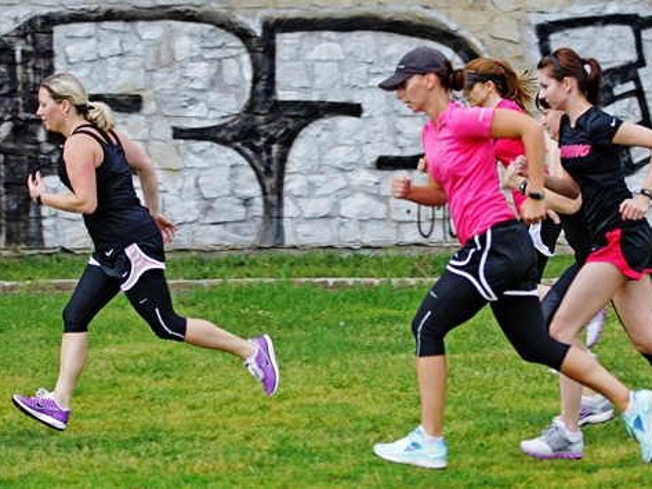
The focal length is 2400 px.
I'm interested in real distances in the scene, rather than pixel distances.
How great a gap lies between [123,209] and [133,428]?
1151 mm

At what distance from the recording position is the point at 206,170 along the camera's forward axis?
24.4 m

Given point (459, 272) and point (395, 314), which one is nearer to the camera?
point (459, 272)

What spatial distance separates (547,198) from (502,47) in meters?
12.1

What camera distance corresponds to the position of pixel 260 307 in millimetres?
19589

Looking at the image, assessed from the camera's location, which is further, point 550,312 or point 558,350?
point 550,312

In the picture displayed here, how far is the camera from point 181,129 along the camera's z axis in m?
24.3

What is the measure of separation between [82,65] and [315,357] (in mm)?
8834

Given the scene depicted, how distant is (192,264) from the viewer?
23.9 meters

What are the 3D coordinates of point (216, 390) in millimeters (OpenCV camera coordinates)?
(-655, 869, 14341)

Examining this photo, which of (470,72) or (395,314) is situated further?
(395,314)

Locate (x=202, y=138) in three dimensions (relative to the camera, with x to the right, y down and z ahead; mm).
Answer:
(-1250, -1068, 24320)

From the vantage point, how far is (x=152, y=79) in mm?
24203

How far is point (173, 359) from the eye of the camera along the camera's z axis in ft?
52.6

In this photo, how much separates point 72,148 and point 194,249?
12358 mm

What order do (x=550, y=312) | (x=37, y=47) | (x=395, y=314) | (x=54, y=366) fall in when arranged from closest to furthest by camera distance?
(x=550, y=312), (x=54, y=366), (x=395, y=314), (x=37, y=47)

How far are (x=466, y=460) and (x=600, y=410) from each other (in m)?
1.73

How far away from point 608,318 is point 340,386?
4874mm

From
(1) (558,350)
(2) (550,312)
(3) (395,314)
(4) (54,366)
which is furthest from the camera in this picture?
(3) (395,314)

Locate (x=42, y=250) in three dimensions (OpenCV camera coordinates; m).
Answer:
(-2.88, 0.06, 24.47)

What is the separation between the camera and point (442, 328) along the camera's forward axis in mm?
10696

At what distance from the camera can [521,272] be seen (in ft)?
34.7

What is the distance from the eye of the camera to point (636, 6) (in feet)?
79.9
